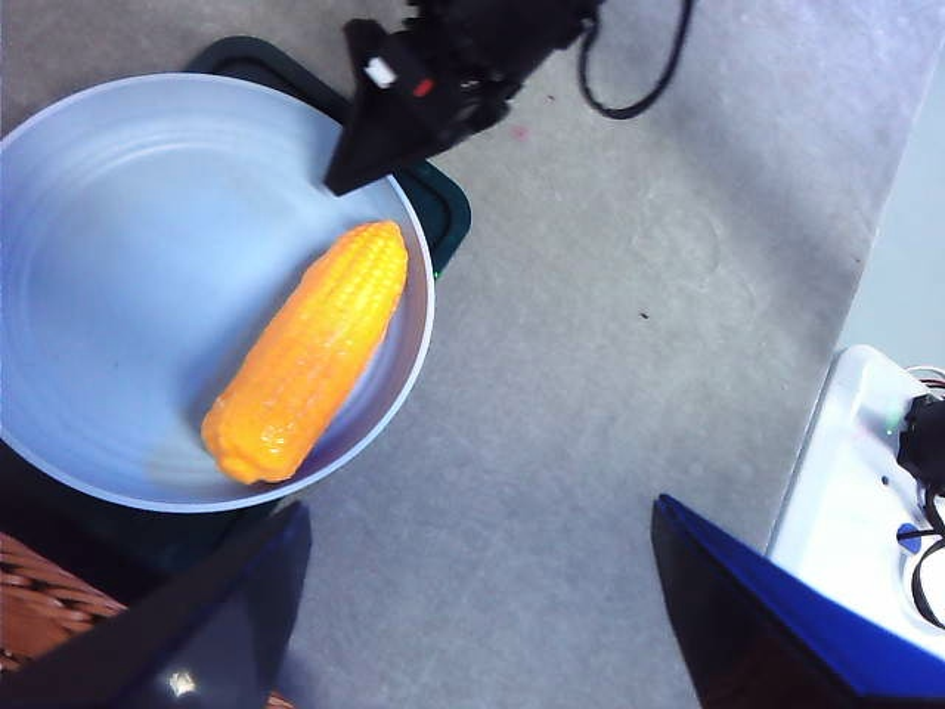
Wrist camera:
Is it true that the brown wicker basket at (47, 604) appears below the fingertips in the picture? Yes.
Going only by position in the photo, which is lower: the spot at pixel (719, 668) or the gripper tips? The spot at pixel (719, 668) is lower in the photo.
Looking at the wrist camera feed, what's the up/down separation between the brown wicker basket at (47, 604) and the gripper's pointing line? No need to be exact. 9 centimetres down in the tool frame.
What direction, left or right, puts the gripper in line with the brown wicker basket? I'm going with left.
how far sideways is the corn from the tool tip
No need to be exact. About 8 centimetres to the left, I think.
